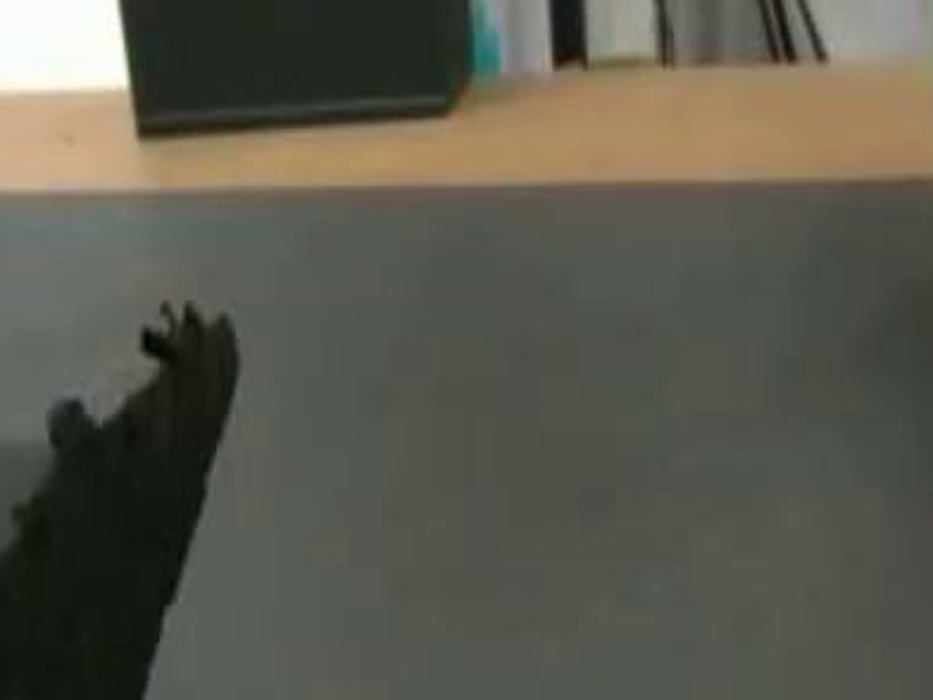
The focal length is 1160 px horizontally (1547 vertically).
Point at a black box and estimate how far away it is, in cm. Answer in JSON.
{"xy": [320, 8], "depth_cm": 71.8}
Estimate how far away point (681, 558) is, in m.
0.315
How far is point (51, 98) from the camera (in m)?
0.865
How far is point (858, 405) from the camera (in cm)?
37.6
